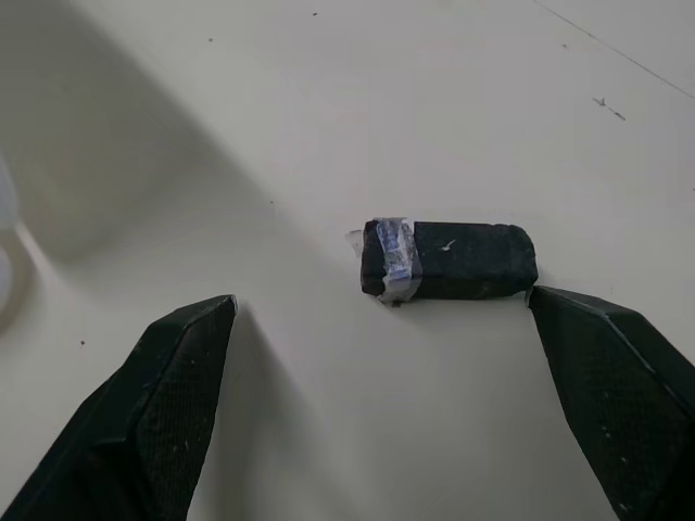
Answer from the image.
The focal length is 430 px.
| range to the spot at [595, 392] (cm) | 7.4 |
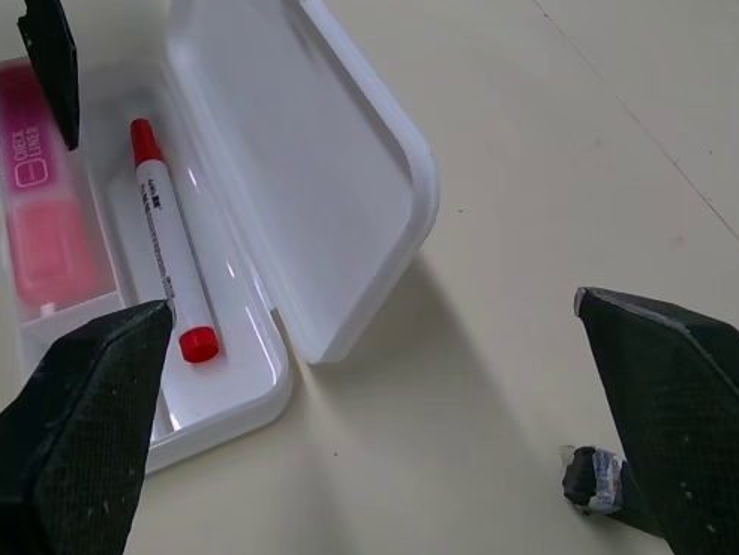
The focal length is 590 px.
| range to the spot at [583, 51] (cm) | 32.1 |
